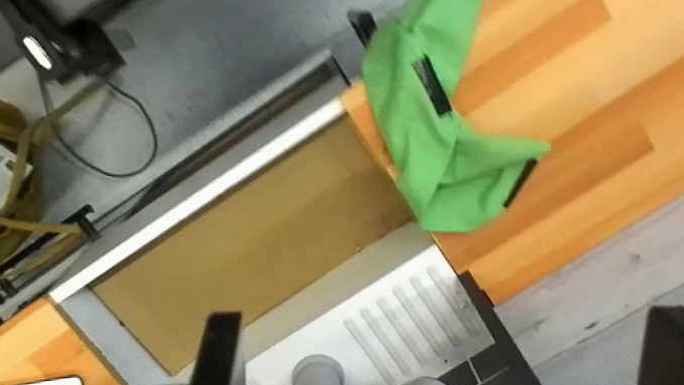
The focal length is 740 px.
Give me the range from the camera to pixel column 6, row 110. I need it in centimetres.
117.8 cm
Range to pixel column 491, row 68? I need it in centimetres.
62.3 cm
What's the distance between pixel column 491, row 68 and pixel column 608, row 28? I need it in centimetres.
9.8 cm
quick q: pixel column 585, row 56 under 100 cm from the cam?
yep
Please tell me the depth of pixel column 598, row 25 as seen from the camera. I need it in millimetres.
620 mm
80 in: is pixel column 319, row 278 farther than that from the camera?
nope
